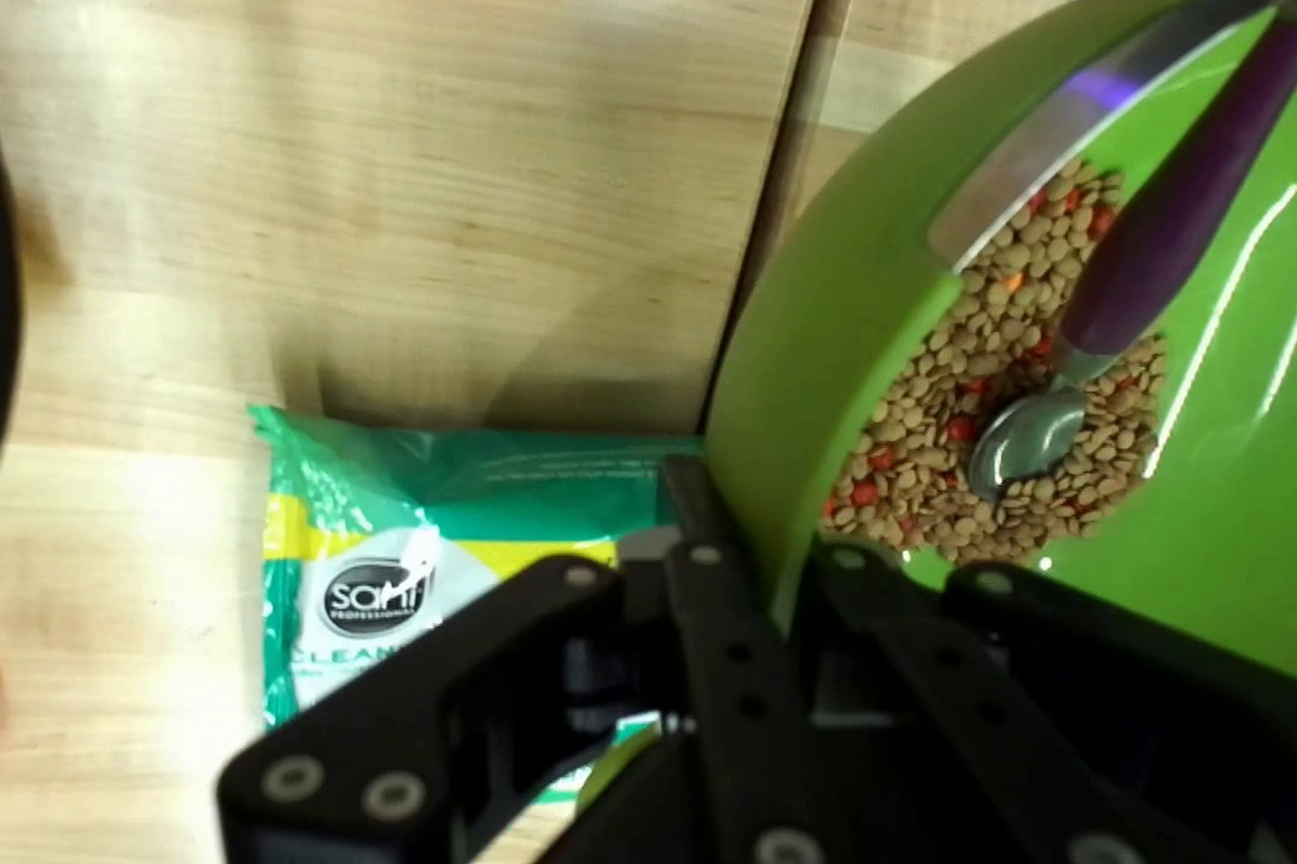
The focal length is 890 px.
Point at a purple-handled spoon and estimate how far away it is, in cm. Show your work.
Position in the image: (1160, 225)
Edges: (1120, 217), (1193, 268)
Apparent size = sqrt((1193 - 1120)^2 + (268 - 217)^2) = 89 px
True size: about 1.5 cm
Depth = focal length * true size / apparent size = 890 * 1.5 / 89 = 15.0 cm
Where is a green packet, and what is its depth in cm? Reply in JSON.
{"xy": [472, 490], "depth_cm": 26.9}
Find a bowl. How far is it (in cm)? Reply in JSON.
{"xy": [824, 321], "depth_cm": 12.6}
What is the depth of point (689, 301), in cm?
31.1
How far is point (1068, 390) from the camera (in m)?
0.21
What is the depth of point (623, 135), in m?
0.28
